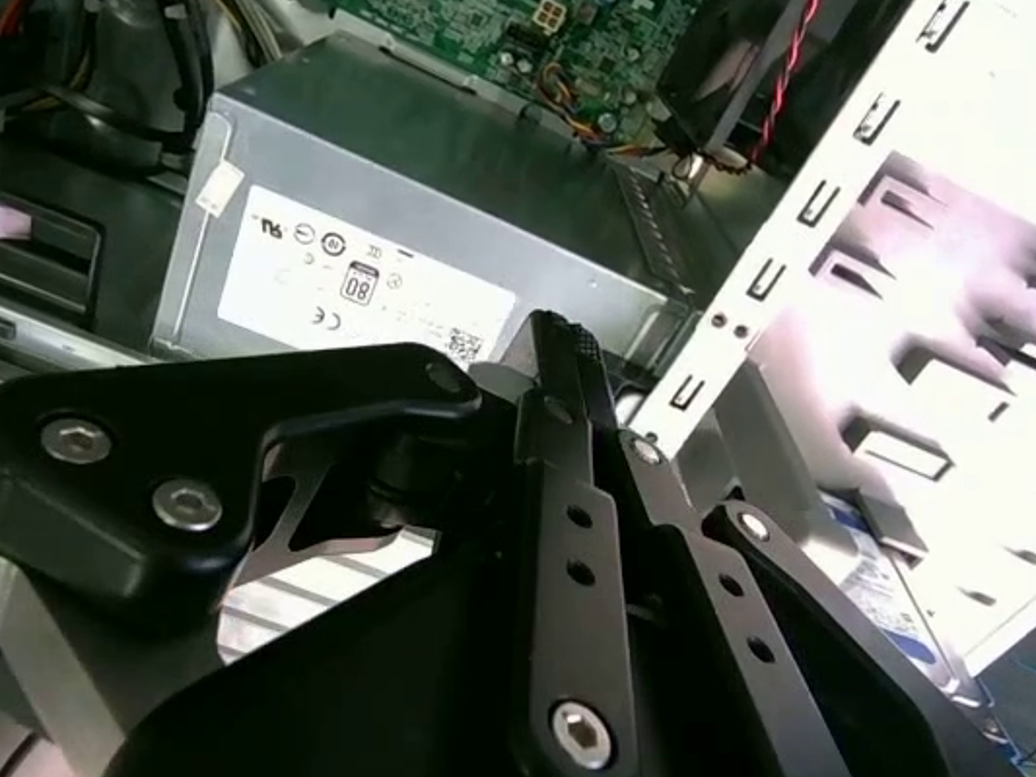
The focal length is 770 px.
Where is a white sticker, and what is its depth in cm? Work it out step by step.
Location: (222, 183)
Opposite edges: (204, 211), (234, 165)
Size in the image = √((234 − 204)² + (211 − 165)²) = 55 px
Actual size ≈ 1.5 cm
Depth = focal length × actual size / size in the image = 770 × 1.5 / 55 = 21.0 cm
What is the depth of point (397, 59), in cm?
32.2
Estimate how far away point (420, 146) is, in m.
0.23
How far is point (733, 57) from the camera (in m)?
0.21
